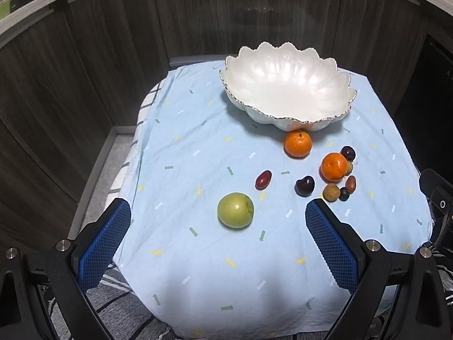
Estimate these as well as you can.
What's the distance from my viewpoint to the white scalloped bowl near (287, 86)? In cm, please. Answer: 49.0 centimeters.
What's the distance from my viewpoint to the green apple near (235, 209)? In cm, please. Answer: 26.3 centimeters.
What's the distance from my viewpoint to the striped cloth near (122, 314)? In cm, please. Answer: 18.3 centimeters.
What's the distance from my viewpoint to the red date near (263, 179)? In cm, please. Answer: 32.0 centimeters.
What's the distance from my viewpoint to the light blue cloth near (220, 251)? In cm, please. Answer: 26.2 centimeters.
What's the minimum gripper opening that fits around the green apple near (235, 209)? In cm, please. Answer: 4.8 centimeters.
